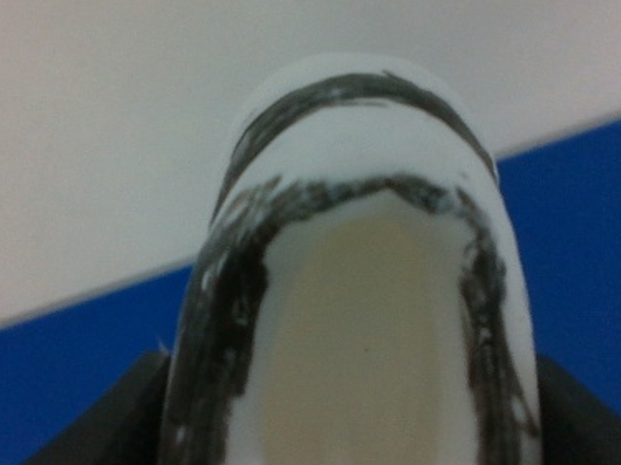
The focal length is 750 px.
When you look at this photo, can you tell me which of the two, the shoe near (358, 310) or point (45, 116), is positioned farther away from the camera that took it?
point (45, 116)
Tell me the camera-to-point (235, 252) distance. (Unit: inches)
around 4.0 inches
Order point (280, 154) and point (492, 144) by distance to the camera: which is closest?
point (280, 154)
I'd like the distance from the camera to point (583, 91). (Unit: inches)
around 7.2 inches
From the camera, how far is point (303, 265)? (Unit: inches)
around 4.1 inches
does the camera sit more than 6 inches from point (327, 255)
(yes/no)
no
